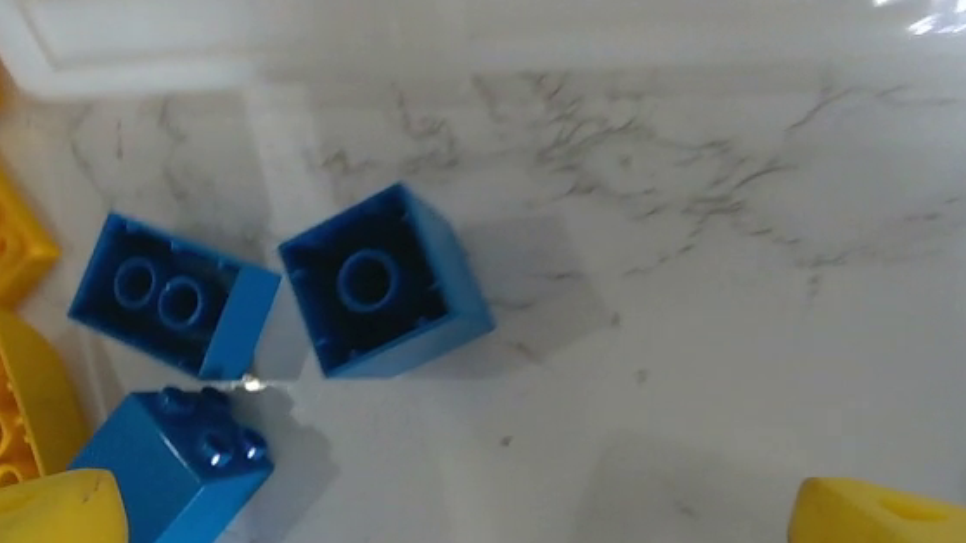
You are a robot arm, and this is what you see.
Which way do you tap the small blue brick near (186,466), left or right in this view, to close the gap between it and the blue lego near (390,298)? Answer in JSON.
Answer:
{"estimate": "right"}
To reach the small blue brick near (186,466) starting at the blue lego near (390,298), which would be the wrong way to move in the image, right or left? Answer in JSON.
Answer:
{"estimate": "right"}
